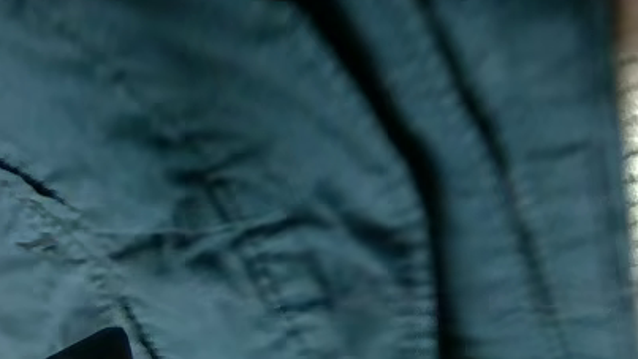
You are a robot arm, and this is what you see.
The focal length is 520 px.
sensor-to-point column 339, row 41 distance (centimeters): 9.5
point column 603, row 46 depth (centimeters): 7.4
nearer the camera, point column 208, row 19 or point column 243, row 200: point column 208, row 19
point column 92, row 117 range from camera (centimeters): 13.9
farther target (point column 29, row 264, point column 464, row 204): point column 29, row 264
